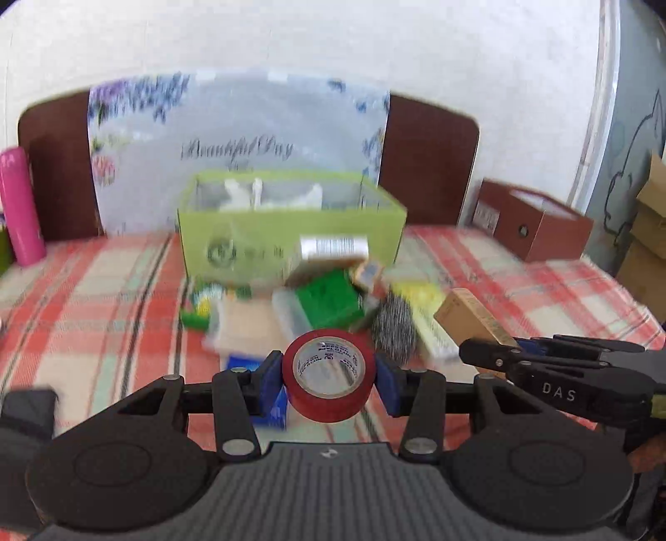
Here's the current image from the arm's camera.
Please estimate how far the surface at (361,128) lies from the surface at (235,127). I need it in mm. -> 196 millimeters.
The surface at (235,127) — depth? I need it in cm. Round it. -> 40 centimeters.
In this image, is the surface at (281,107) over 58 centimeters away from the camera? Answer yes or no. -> No.
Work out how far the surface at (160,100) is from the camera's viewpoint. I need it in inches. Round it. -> 13 inches.
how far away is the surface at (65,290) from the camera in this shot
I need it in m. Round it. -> 0.29 meters.
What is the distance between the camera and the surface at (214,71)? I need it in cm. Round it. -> 34 centimeters.
